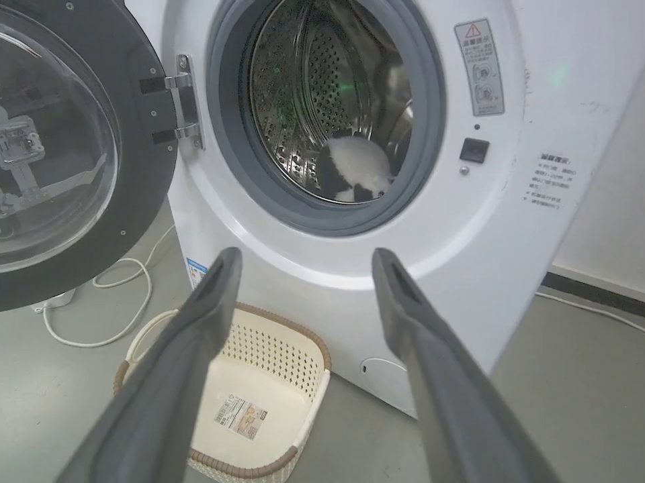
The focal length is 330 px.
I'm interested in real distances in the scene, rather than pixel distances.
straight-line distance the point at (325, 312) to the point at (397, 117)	45.7 cm.
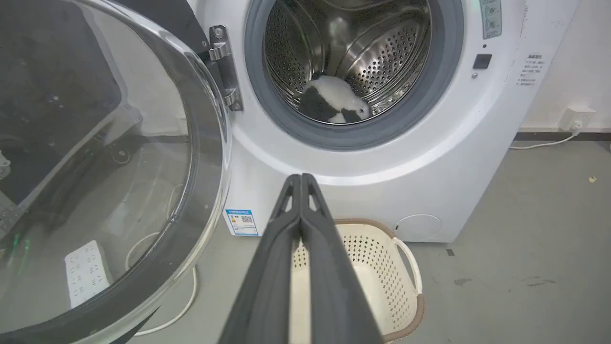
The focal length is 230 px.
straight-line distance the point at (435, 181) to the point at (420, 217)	11.6 cm.
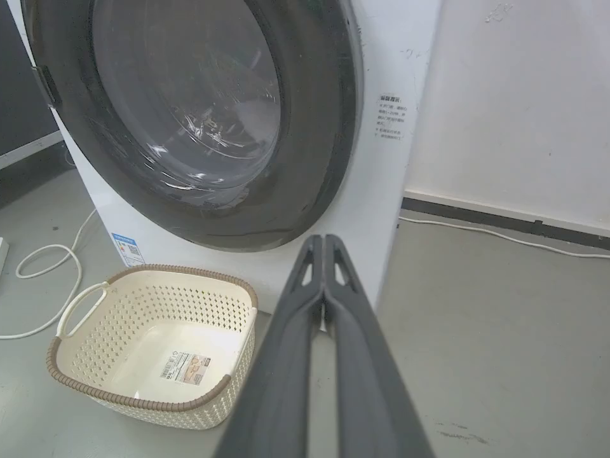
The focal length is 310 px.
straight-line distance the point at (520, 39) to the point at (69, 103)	89.1 cm.
